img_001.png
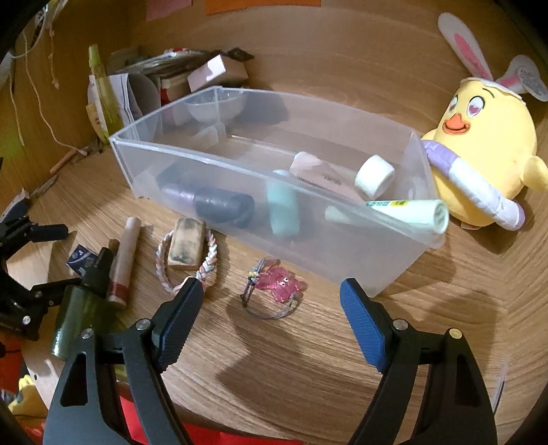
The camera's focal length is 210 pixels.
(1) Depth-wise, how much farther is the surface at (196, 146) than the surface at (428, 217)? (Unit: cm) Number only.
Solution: 17.5
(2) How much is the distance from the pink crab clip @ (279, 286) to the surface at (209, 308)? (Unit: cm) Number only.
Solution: 5.0
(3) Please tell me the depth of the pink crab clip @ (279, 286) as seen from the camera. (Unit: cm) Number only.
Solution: 14.0
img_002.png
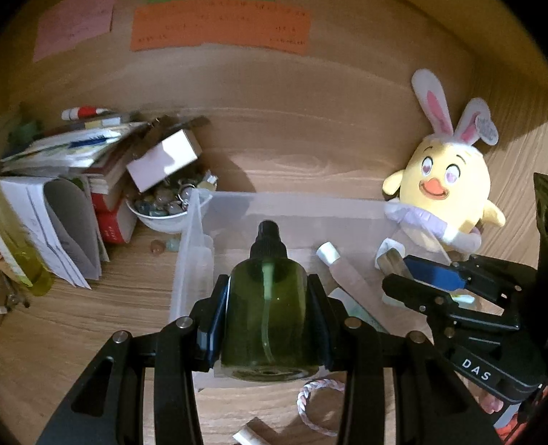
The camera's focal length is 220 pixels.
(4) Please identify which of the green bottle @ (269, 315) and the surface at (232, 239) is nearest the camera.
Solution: green bottle @ (269, 315)
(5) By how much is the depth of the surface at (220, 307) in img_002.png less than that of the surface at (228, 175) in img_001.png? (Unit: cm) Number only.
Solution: 2.3
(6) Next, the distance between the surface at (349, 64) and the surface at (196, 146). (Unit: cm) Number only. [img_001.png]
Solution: 24.9
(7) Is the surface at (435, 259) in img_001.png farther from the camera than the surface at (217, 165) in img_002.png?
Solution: no
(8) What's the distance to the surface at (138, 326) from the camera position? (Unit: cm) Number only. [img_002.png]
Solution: 16.1
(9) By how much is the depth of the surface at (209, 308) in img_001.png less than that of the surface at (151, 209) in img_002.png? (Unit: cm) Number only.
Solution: 7.3
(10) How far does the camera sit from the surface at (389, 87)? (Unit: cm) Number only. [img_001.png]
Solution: 21.8
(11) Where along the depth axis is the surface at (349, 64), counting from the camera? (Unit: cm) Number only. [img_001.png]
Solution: 22.1
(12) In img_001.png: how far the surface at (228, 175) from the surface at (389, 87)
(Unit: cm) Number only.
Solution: 28.2
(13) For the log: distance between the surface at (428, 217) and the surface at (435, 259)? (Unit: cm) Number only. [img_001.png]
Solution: 12.2
